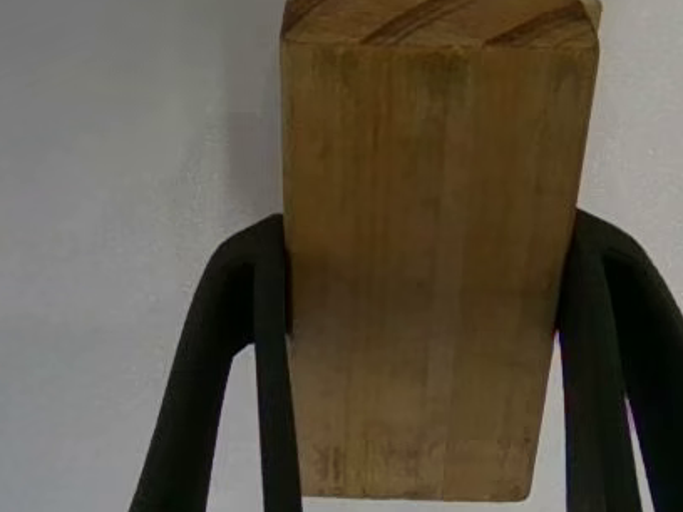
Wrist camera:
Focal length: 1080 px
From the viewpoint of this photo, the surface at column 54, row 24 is 15.3 centimetres away.
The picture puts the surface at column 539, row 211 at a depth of 11.9 centimetres.
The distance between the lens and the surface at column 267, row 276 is 11.9 centimetres.
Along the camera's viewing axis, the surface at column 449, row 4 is 11.1 centimetres out.
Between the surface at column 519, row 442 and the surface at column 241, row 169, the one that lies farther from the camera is the surface at column 241, row 169.
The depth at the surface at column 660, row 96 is 17.0 centimetres.
